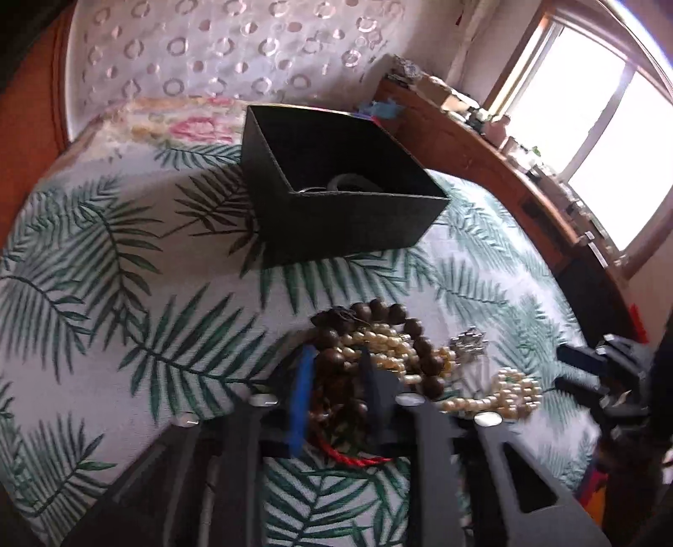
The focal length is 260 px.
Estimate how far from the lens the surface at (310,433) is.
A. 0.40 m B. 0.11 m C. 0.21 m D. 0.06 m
B.
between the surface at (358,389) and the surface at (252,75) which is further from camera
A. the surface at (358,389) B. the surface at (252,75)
B.
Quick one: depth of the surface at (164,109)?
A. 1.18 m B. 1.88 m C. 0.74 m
C.
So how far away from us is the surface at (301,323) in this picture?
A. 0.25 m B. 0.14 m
B.
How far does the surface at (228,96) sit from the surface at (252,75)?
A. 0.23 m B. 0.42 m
A.
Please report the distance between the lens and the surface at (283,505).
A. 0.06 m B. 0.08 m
B.
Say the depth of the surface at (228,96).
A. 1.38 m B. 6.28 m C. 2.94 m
A.
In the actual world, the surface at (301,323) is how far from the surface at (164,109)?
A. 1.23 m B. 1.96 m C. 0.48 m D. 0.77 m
A.
